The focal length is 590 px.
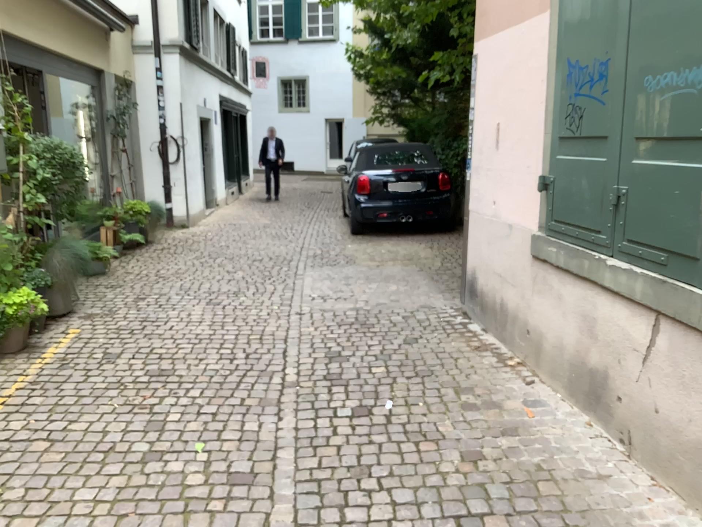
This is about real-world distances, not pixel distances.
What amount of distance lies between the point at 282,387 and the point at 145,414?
0.82 metres

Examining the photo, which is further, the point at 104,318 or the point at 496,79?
the point at 104,318

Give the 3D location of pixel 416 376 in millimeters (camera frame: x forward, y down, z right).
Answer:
(3752, 714, 456)

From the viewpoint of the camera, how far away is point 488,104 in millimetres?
4340

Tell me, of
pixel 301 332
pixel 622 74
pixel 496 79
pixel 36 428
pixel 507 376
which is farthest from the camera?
pixel 301 332

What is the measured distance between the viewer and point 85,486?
257 centimetres

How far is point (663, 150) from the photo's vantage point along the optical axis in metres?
2.43

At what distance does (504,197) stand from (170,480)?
2791 millimetres

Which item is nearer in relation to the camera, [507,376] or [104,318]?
[507,376]

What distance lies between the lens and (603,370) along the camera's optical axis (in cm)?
293

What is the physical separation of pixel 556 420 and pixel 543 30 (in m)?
2.21

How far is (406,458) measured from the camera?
279 centimetres

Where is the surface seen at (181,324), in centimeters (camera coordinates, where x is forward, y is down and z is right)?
(478, 49, -133)

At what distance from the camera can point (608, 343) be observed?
113 inches

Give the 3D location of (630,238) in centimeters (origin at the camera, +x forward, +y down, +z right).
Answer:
(269, -11, 130)

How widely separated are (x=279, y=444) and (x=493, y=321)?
2.13 meters

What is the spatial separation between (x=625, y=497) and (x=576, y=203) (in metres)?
1.47

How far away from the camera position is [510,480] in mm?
2584

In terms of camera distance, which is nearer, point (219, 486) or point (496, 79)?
point (219, 486)

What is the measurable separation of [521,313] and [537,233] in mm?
597

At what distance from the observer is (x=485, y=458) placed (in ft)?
9.09

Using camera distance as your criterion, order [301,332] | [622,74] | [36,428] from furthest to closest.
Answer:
[301,332] → [36,428] → [622,74]

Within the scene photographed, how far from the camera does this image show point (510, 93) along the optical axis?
3.95 m
